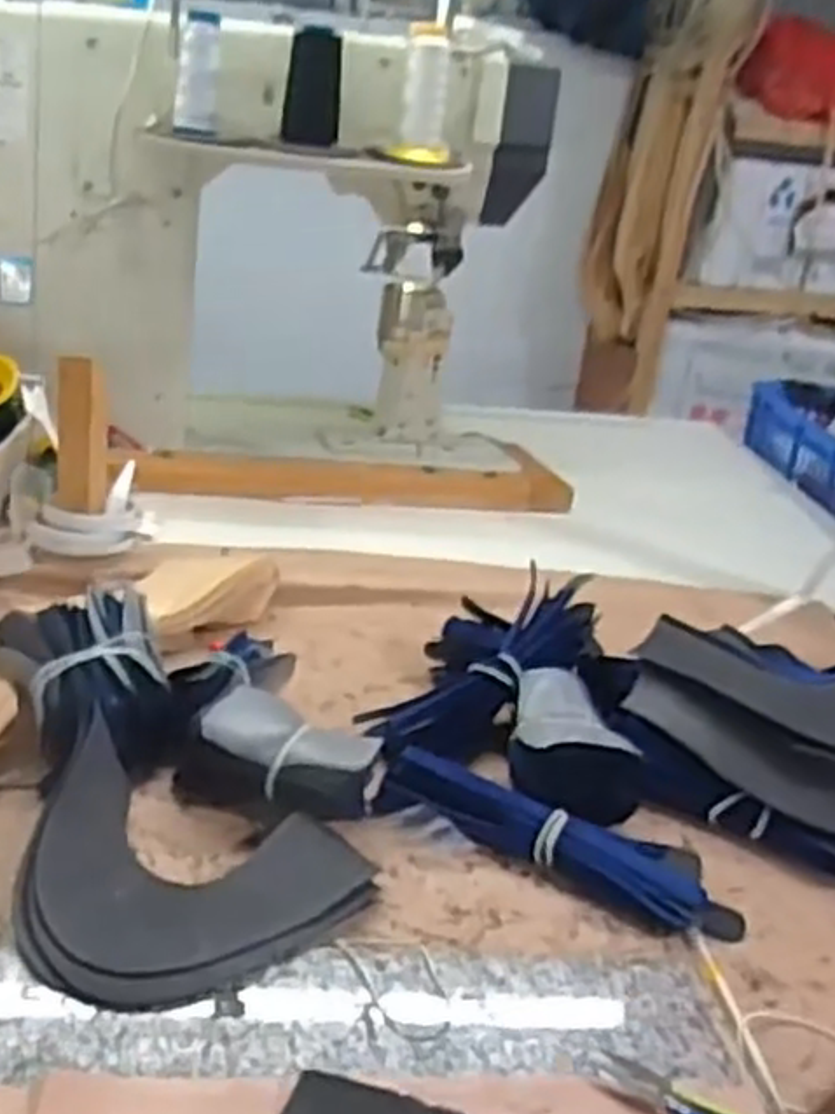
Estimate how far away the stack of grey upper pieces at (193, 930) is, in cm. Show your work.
Edges: (67, 759), (363, 910)
Real size: about 18.2 cm
Size in pixels = sqrt((363 - 67)^2 + (910 - 759)^2) = 332 px
Focal length: about 1120 px
Distance from the camera = focal length * real size / size in pixels = 1120 * 18.2 / 332 = 61.4 cm
